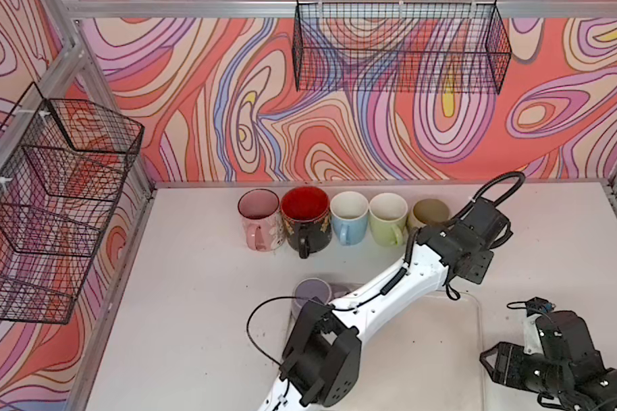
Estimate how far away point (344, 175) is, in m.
1.257
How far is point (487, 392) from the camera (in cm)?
89.4
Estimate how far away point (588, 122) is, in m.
1.147
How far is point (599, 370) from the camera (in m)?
0.668
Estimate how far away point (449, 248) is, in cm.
72.0
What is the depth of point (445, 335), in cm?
96.4
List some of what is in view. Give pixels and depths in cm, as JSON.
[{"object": "black skull mug", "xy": [306, 218], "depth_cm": 102.0}, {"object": "beige ceramic teapot", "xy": [420, 211], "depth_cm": 109.2}, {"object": "green mug", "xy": [388, 219], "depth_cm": 102.8}, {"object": "purple mug", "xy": [311, 288], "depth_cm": 94.0}, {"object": "pink mug", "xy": [258, 210], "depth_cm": 106.4}, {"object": "beige plastic tray", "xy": [424, 364], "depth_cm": 91.7}]
